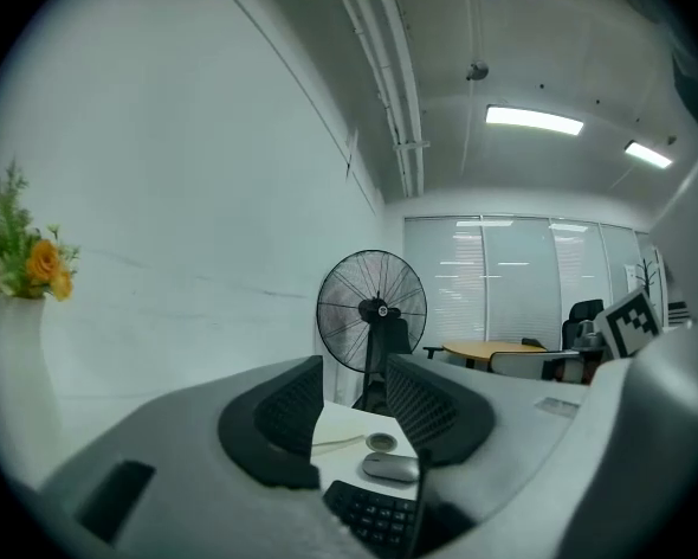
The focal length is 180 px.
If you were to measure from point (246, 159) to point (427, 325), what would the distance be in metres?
2.241

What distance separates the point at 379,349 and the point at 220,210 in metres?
1.109

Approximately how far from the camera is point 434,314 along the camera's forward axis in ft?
6.660

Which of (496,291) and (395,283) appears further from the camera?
(496,291)

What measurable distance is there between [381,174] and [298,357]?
256.3 centimetres

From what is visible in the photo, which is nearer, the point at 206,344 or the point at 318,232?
the point at 206,344

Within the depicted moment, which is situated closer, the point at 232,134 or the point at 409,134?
the point at 232,134

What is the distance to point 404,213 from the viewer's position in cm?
236.0

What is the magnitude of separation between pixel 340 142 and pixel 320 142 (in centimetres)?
31.6

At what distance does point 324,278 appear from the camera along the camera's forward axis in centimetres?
103.3

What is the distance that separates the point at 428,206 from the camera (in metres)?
2.247

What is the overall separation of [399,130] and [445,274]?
1.687m

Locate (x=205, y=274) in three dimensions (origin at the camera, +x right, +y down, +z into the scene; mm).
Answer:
(-403, -12, 424)

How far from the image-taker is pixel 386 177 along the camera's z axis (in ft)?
8.368

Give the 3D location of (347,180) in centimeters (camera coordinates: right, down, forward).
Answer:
(-1.5, -76.4, 126.7)

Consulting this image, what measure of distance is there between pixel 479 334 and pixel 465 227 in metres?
1.348

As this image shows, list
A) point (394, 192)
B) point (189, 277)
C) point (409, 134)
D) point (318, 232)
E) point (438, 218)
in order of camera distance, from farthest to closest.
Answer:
point (394, 192) > point (438, 218) > point (409, 134) > point (318, 232) > point (189, 277)

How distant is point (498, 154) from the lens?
1.890 m

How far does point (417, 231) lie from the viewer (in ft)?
7.480

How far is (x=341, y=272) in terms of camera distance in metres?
1.049

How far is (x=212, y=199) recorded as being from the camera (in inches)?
16.49

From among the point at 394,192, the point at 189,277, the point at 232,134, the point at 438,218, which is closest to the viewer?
the point at 189,277

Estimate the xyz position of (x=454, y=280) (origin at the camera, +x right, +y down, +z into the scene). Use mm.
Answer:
(1299, 15, 2008)
